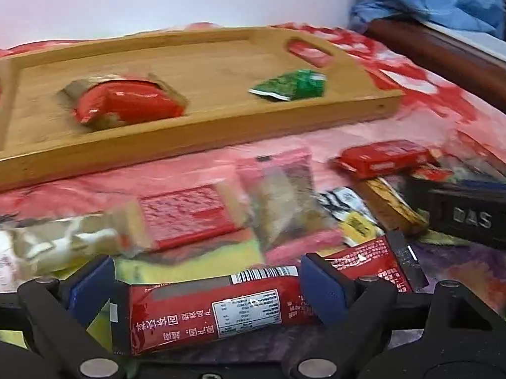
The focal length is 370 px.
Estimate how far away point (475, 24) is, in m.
0.69
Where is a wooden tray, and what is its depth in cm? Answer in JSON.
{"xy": [23, 122], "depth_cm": 28.0}
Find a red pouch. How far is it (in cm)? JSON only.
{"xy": [161, 316], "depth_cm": 12.9}
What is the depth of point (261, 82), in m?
0.35
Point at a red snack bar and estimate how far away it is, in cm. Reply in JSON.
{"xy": [383, 159], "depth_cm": 23.4}
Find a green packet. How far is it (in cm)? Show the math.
Pixel: (300, 84)
Opposite edges: (248, 90), (325, 81)
Span in the image = sqrt((325 - 248)^2 + (90 - 81)^2) = 78 px
True span: about 6.8 cm
Depth = focal length * true span / span in the image = 370 * 6.8 / 78 = 32.3 cm
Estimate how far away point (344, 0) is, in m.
0.73
